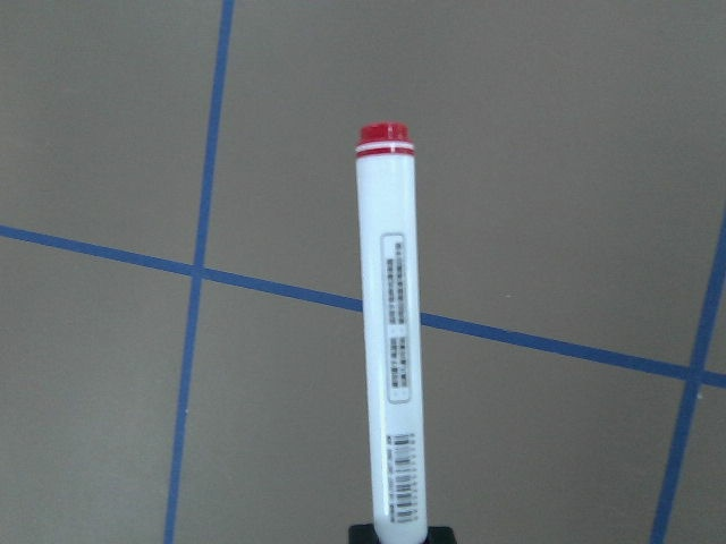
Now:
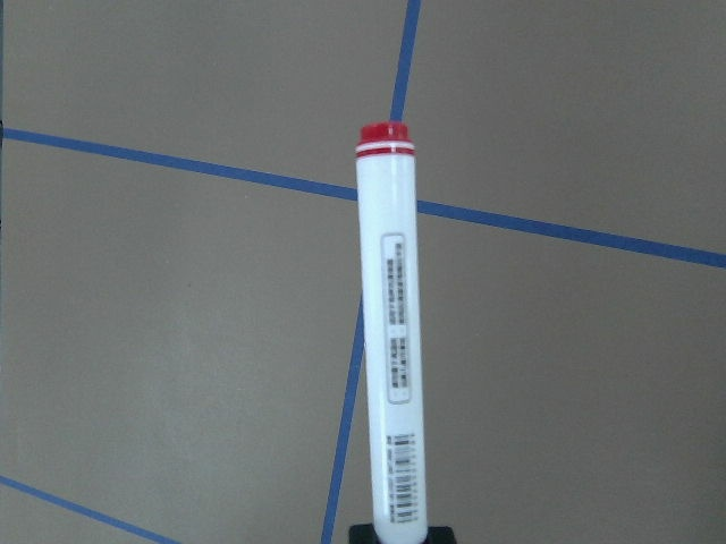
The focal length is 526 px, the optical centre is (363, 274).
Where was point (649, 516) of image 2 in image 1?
out of view
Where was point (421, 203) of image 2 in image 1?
[272, 277]
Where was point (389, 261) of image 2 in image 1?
moved
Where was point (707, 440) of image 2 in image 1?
[545, 500]
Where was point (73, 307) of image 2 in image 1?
out of view
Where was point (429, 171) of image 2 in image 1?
[277, 248]
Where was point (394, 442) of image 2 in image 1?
moved
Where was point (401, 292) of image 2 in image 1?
moved
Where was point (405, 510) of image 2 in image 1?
moved
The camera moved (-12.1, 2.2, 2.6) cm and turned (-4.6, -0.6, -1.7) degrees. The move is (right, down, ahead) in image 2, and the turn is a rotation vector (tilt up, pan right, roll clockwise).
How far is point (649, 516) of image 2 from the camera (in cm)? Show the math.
In image 1: out of view, so can't triangulate
Depth ≈ 42.8 cm
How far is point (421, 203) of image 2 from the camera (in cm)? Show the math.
In image 1: (272, 277)
Lens distortion: small
With the camera's turn undone = (272, 277) rotated by (4.6, 0.6, 1.7) degrees = (278, 232)
Shift in x = 278 - 421 = -143 px
Pixels from centre = 278 - 363 = -85 px
Depth = (focal length · move right - pixels from centre · move ahead) / shift = (526 · (-12.1) - (-85) · 2.6) / (-143) = (-6364.6 - (-221)) / (-143) = -6143.6 / (-143) = 43.0 cm
